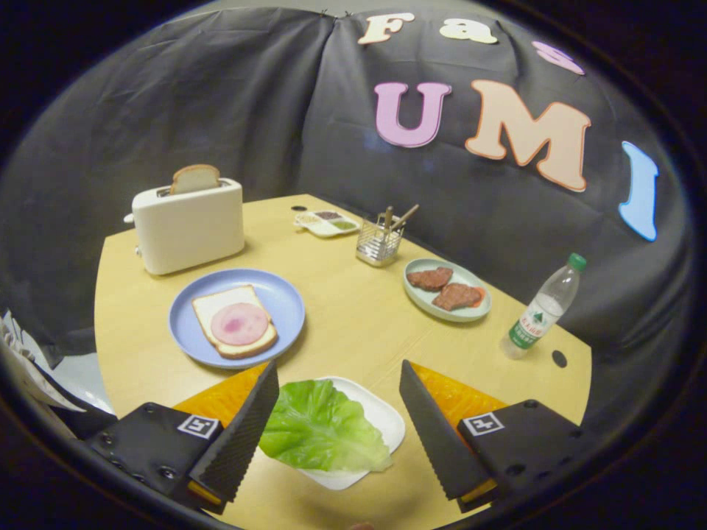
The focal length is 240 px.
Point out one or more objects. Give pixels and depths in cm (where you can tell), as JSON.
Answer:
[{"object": "pale green oval plate", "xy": [423, 302], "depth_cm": 43.3}, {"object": "round light-blue plate", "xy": [280, 298], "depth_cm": 39.0}, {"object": "white boxy toaster", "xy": [188, 224], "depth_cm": 36.1}, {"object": "small white rectangular tray", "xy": [383, 422], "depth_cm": 23.6}, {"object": "small white sauce dish", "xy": [325, 223], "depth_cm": 68.7}, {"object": "wire mesh holder", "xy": [378, 242]}]

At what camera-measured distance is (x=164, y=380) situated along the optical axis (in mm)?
214

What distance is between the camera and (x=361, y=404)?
0.260 metres

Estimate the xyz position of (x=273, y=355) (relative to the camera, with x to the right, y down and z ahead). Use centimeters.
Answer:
(-9.9, 12.8, 27.0)

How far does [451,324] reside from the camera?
0.425 metres

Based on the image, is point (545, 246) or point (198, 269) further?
point (545, 246)

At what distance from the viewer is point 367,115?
711mm

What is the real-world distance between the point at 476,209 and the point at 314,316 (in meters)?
0.562

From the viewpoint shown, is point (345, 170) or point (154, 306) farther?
point (345, 170)

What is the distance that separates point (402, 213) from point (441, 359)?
0.590 m

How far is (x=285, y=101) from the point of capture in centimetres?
74.6

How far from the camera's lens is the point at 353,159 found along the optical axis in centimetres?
82.8

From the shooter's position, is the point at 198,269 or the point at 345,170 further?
the point at 345,170

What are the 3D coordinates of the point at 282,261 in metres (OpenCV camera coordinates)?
(-0.156, -0.009, 0.514)

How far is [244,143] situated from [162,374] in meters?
0.930

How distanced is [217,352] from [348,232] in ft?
1.699

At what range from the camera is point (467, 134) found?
535 mm

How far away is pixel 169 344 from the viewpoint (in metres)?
0.266
